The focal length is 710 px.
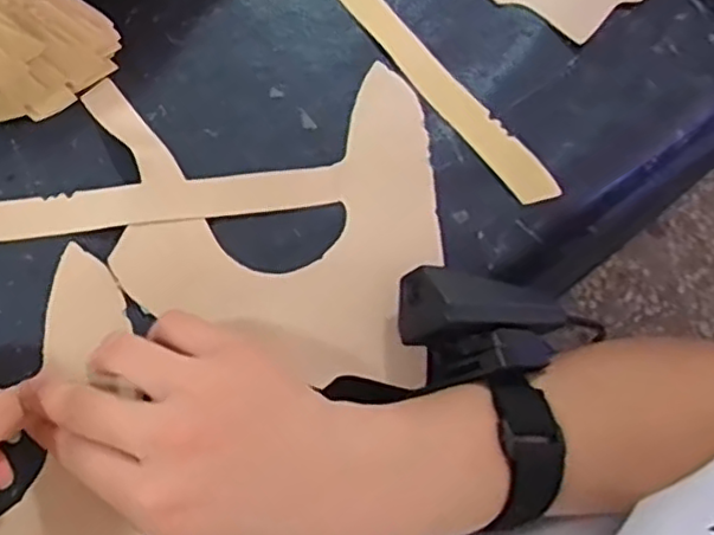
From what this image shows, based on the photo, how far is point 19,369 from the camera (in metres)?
0.305

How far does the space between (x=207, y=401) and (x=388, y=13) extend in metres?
0.232

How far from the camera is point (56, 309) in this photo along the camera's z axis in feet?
1.031

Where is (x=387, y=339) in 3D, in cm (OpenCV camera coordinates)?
(1.1, 3.1, 34.5)

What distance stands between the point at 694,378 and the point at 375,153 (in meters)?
0.168

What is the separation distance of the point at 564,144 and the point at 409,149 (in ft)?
0.264

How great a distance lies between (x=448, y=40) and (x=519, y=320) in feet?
0.515

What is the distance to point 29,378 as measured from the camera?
30.2cm

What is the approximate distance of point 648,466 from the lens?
0.331 m

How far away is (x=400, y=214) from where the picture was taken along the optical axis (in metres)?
0.357

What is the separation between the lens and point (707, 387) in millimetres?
355

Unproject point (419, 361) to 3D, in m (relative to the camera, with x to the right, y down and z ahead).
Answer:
(0.025, 0.040, 0.343)

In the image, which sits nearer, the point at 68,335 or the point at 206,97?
the point at 68,335

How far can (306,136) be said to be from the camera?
360 millimetres

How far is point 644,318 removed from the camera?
1.210 meters

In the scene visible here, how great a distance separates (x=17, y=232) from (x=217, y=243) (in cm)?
9.6

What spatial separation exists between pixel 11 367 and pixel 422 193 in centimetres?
21.1

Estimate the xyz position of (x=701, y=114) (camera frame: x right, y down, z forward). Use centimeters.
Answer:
(17.3, -8.3, 40.6)

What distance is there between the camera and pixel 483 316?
319mm
